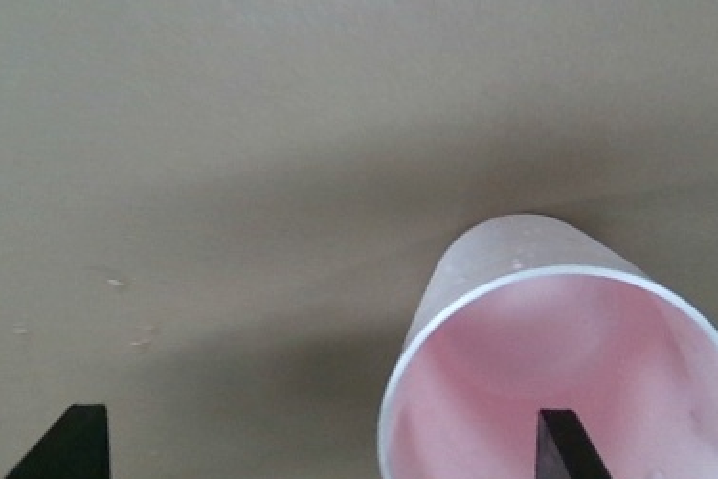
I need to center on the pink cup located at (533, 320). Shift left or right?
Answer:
right
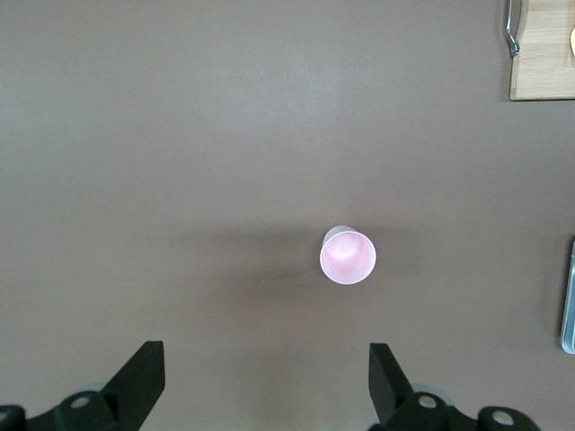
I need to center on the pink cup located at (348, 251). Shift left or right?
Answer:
right
